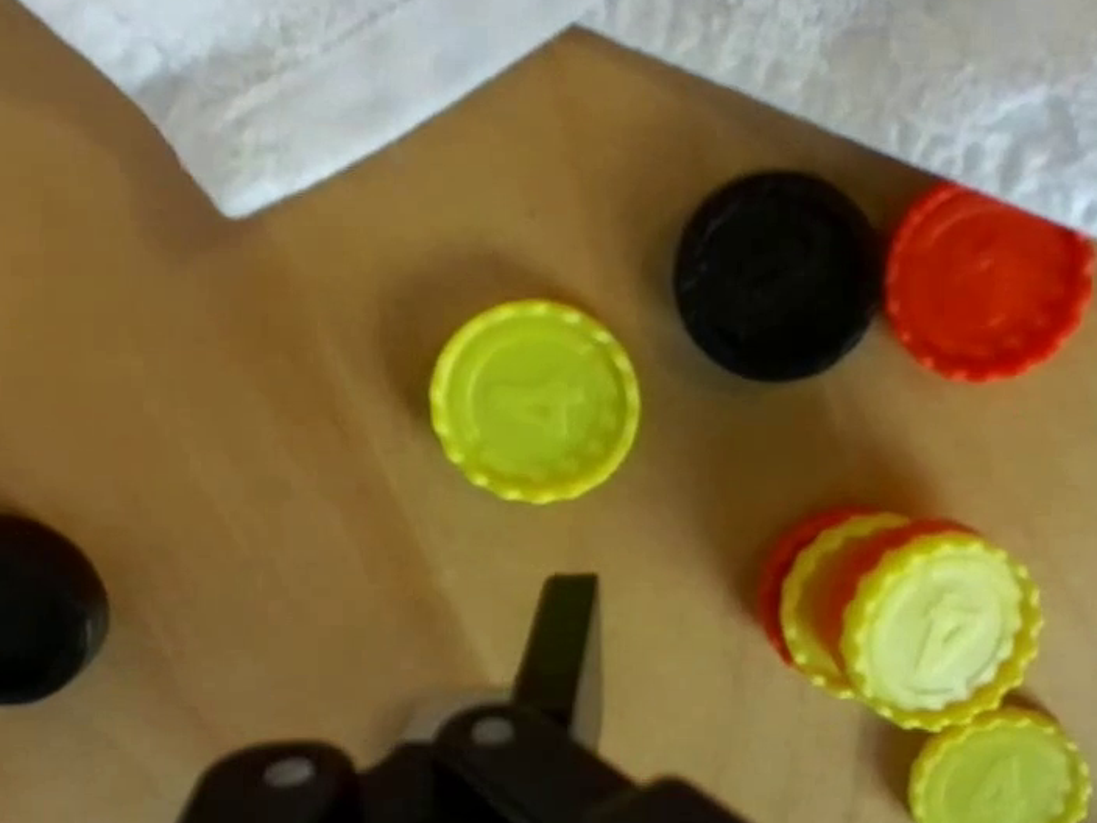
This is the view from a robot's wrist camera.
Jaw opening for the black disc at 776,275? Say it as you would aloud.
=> thirty-one millimetres
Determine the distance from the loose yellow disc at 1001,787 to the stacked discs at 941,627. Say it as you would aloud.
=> forty-six millimetres
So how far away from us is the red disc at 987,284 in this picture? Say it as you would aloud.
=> one hundred seventy-three millimetres
